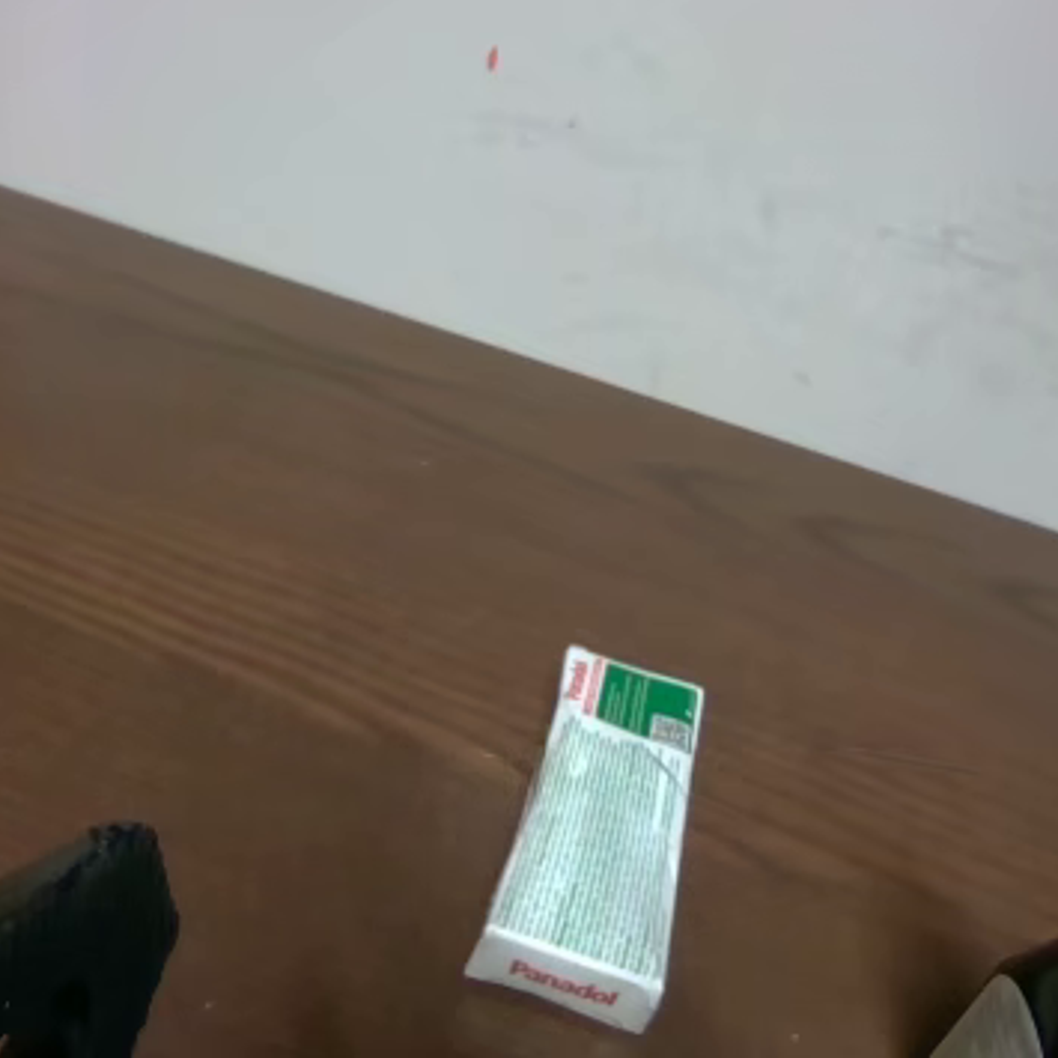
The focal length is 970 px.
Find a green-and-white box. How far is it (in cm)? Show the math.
Location: (576, 940)
Endpoints: (525, 813), (679, 863)
Size in the image = √((679 − 525)² + (863 − 813)²) = 162 px
True size ≈ 4.6 cm
Depth = focal length × true size ÷ size in the image = 970 × 4.6 ÷ 162 = 27.5 cm
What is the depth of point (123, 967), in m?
0.088
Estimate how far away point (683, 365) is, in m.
0.605
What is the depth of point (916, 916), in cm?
32.2
